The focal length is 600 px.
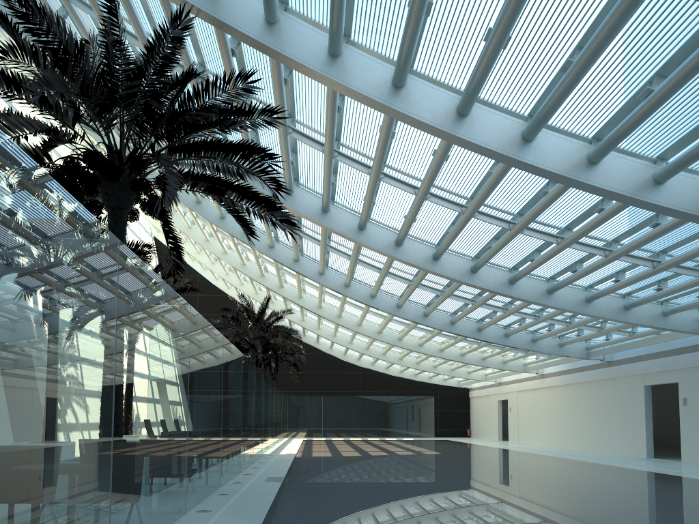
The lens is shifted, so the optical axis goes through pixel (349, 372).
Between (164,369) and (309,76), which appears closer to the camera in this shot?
(164,369)

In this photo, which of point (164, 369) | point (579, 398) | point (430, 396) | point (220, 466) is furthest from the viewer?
point (430, 396)

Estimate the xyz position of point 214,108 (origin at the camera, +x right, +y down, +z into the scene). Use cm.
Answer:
(-180, -352, 791)

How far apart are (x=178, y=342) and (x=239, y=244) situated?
17040 mm

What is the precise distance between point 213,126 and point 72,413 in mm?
4418

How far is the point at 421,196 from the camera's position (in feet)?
36.3

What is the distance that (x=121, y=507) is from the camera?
4969 mm

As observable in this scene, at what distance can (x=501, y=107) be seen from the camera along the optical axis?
8.21 metres

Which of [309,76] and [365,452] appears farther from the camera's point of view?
[365,452]

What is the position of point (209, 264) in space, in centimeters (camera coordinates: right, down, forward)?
(-754, -585, 3214)

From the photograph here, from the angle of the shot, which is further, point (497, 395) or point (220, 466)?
point (497, 395)

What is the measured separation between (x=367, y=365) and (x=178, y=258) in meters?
28.4

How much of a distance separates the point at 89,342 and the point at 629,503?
7.81 m

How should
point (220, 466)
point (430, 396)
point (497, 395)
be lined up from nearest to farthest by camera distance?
point (220, 466) < point (497, 395) < point (430, 396)

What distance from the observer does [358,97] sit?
26.7 ft

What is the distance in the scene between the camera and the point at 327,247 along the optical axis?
17.2 meters

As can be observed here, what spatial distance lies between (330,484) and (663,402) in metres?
19.1

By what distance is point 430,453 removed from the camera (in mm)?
21621

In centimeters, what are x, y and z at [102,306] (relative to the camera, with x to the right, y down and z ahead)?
(-186, -50, 448)

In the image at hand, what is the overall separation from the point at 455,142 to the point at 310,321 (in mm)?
24283

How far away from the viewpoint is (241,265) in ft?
85.7

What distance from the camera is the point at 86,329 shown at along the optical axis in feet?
13.7

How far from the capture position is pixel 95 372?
434 centimetres
